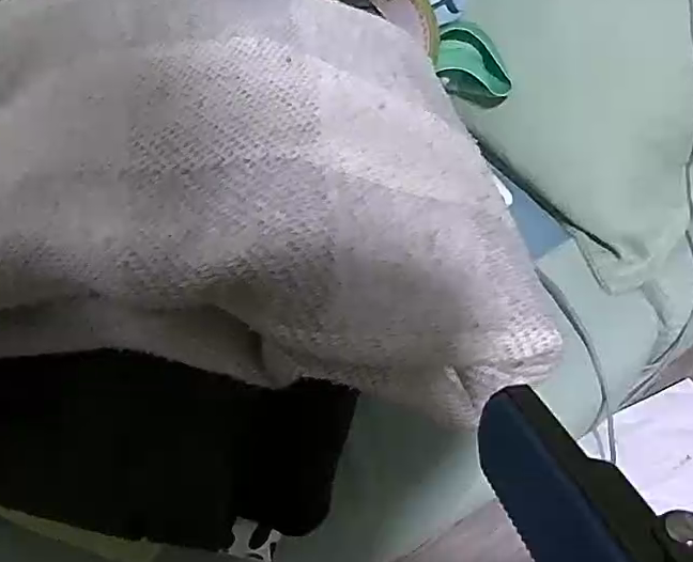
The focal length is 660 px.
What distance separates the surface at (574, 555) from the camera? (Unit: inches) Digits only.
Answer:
3.3
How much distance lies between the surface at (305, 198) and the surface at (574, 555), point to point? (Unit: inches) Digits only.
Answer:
5.3
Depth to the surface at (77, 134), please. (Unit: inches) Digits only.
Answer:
7.6
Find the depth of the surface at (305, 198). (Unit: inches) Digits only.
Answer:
7.6
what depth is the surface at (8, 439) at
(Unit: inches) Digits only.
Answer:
7.9
